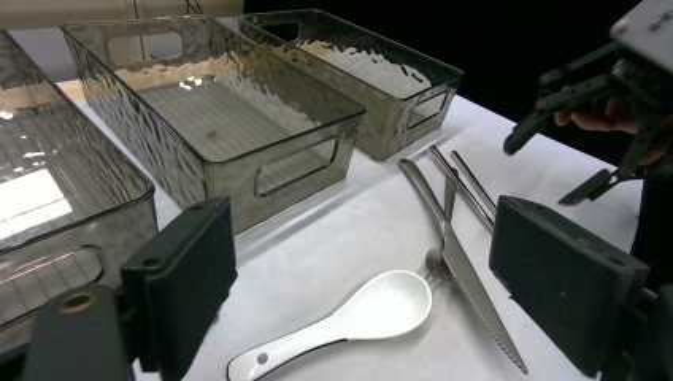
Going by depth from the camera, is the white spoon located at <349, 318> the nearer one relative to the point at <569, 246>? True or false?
false

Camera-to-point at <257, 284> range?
approximately 237 millimeters

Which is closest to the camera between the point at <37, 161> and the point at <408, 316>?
the point at <408, 316>

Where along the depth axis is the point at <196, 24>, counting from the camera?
approximately 405 millimeters

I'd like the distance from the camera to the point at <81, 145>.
approximately 252 millimeters

